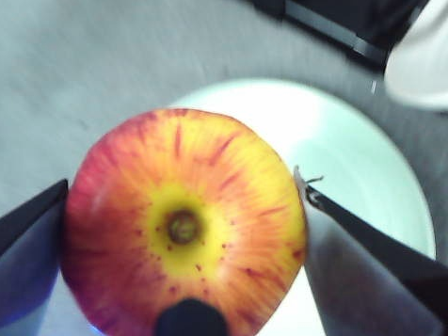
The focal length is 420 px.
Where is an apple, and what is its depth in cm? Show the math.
Position in the image: (184, 207)
Edges: (64, 223), (304, 223)
Apparent span = 304 - 64 = 240 px
True span ≈ 6.3 cm
Depth = focal length × true span / apparent span = 420 × 6.3 / 240 = 11.0 cm
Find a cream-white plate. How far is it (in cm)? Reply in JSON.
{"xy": [320, 135], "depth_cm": 29.4}
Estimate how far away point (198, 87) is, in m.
0.336
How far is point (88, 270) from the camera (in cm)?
10.4
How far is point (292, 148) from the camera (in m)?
0.300
